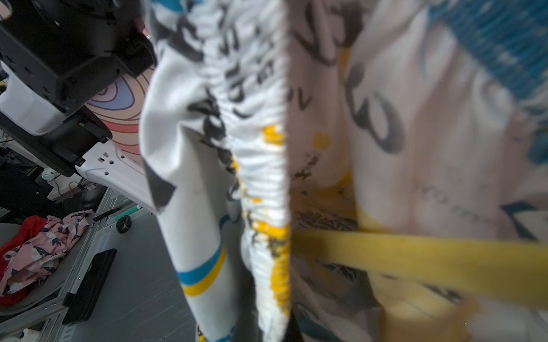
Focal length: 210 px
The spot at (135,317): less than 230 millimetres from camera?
No.

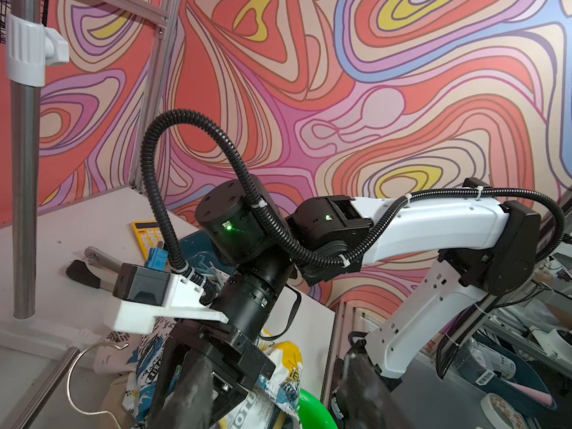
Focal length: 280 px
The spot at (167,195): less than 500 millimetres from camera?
No.

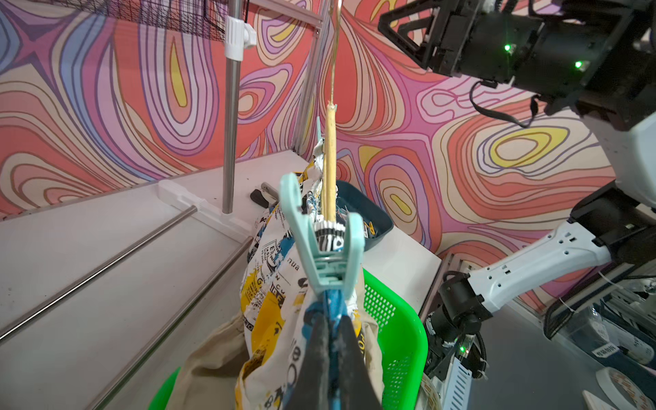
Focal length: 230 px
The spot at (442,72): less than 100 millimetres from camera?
No.

